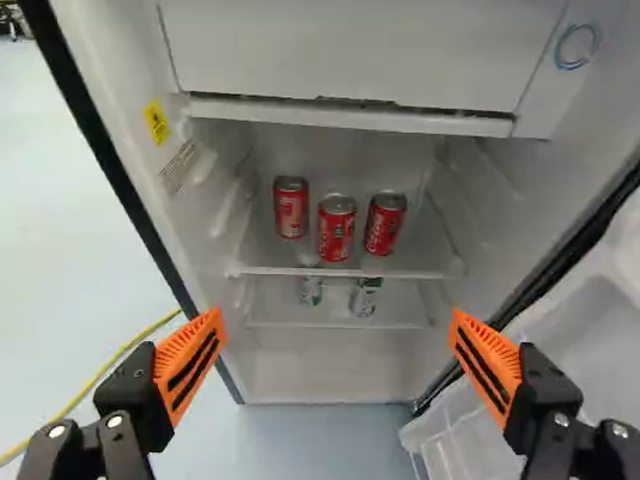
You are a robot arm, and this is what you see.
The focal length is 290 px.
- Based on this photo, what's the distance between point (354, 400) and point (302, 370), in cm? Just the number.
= 14.7
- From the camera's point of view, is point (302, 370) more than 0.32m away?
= Yes.
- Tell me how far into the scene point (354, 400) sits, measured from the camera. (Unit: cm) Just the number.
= 65.9
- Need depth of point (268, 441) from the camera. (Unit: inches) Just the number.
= 23.7
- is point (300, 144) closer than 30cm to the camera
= No.
